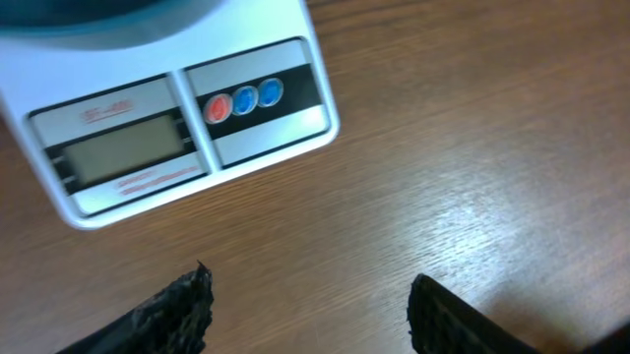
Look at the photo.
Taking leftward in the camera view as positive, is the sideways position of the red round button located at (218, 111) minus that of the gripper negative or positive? positive
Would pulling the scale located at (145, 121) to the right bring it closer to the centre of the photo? yes
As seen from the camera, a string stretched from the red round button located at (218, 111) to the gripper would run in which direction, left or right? right
